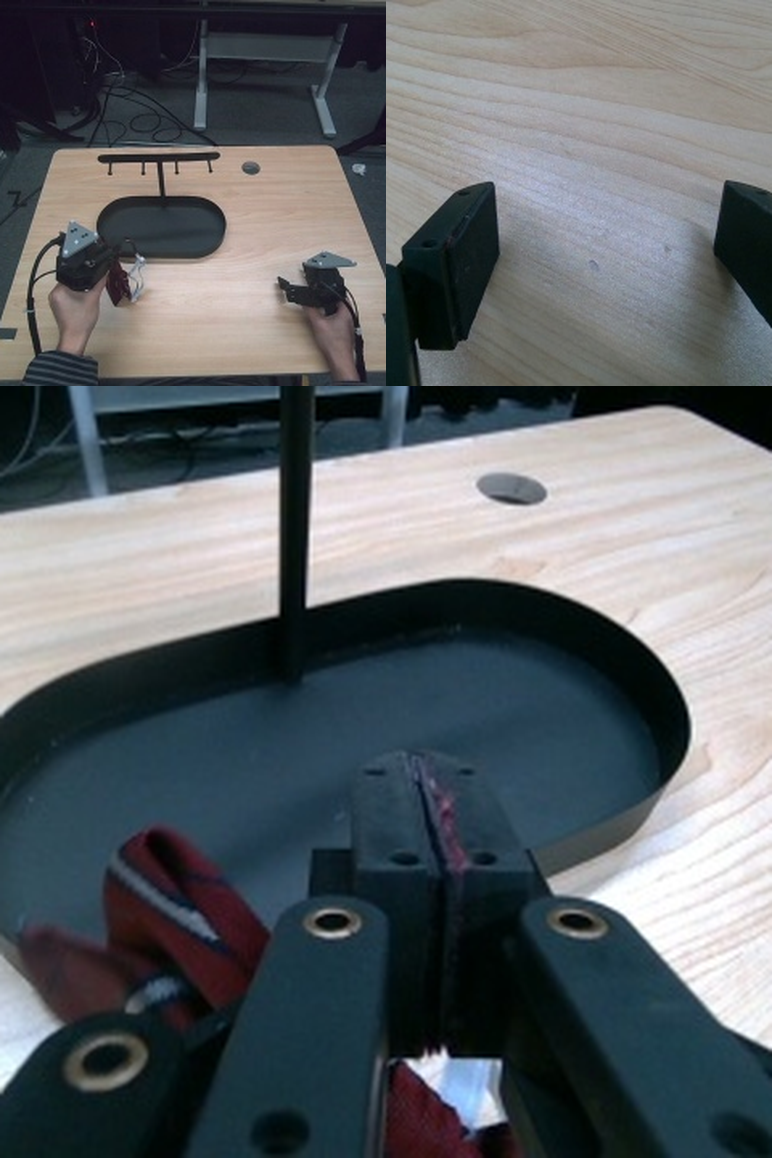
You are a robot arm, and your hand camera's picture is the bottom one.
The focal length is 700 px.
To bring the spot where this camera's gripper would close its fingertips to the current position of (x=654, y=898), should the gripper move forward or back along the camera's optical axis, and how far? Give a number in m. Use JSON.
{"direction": "forward", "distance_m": 0.158}

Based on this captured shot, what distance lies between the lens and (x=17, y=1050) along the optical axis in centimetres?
20.6

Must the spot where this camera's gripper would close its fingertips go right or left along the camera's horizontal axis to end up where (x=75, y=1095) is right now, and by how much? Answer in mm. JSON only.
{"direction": "left", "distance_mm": 26}

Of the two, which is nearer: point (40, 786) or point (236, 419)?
point (40, 786)

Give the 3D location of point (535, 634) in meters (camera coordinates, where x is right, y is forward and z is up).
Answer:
(0.077, 0.367, 0.071)

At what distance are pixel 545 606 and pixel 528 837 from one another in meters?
0.132

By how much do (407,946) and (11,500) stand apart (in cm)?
193.2

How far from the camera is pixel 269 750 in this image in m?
0.297

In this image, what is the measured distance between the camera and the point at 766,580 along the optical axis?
44.5 centimetres

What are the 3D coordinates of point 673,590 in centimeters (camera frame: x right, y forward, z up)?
(17.0, 42.5, 10.8)

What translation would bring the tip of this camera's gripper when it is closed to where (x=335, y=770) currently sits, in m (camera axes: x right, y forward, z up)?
(-0.024, 0.181, 0.008)

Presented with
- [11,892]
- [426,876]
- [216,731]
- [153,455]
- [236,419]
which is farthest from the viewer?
[236,419]

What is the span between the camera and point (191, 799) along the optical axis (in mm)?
276

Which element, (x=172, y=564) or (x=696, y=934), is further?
(x=172, y=564)

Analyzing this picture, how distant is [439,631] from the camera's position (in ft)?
1.203

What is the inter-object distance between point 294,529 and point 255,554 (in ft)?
0.439

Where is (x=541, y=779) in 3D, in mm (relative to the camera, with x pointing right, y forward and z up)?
(66, 306, -3)

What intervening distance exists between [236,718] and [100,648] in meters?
0.088

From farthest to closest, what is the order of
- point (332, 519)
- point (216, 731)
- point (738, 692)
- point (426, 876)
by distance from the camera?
1. point (332, 519)
2. point (738, 692)
3. point (216, 731)
4. point (426, 876)

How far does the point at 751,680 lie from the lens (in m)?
0.373

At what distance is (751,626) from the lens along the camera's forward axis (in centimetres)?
40.8

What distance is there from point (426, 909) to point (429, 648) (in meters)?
0.289

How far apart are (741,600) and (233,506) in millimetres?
317

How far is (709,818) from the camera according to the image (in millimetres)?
303

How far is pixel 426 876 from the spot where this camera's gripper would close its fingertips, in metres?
0.034

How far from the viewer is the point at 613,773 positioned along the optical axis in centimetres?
31.3

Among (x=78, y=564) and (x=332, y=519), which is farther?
(x=332, y=519)
